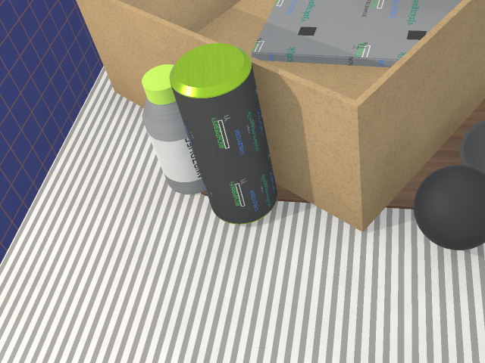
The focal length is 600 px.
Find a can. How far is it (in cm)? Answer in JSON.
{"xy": [226, 130], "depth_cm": 38.3}
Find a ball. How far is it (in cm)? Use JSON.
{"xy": [452, 207], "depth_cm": 37.4}
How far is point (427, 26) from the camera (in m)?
0.564
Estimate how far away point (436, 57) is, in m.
0.396
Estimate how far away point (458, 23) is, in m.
0.399
